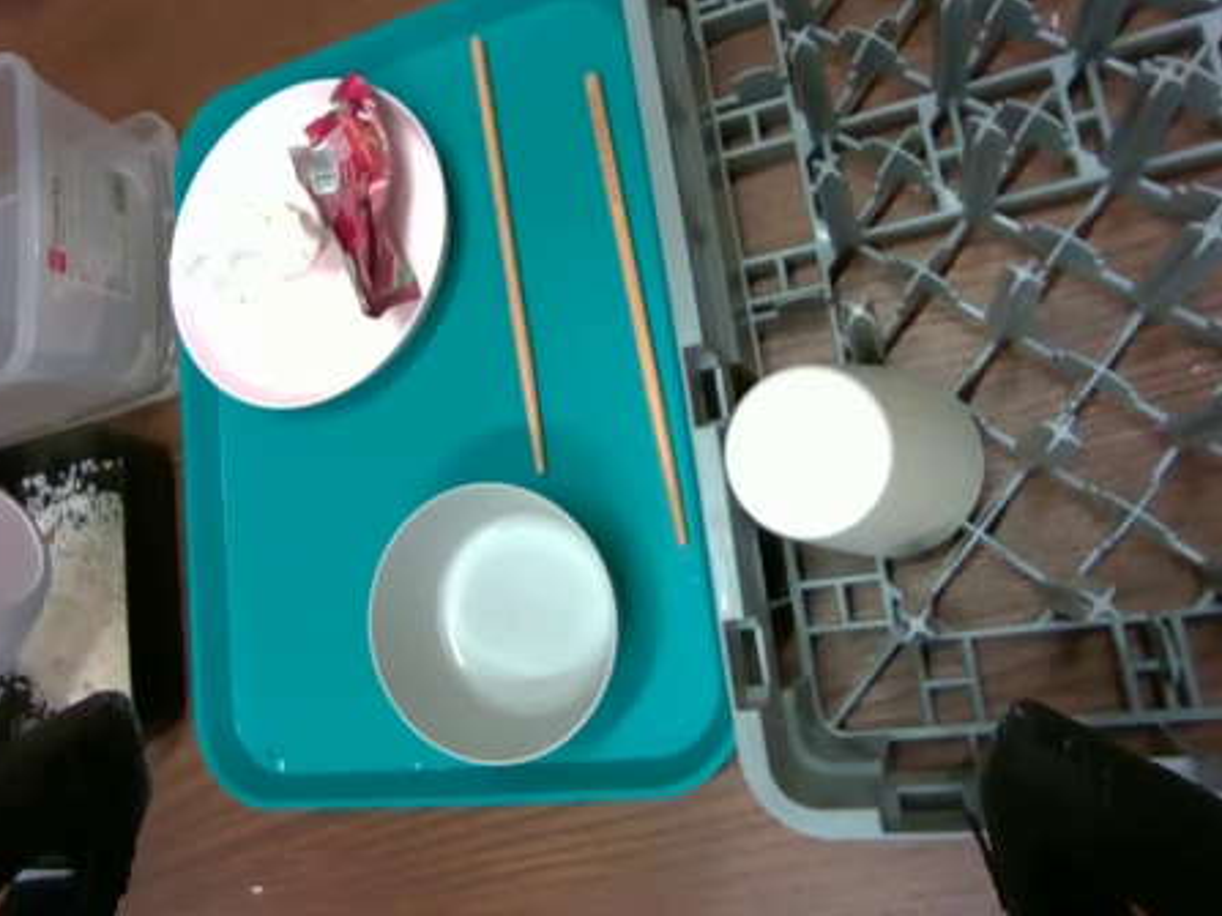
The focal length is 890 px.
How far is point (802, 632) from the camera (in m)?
0.366
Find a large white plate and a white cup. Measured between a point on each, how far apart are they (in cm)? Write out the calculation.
Large white plate: at (291, 351), depth ~ 49.7 cm
White cup: at (851, 438), depth ~ 27.7 cm
Gap in the image plane ~ 24.6 cm
Depth gap = 49.7 - 27.7 = 22.0 cm
Total distance = sqrt(gap in the image plane**2 + depth gap**2) = sqrt(24.6**2 + 22.0**2) = 33.0 cm
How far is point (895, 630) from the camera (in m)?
0.352
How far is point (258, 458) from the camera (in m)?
0.503
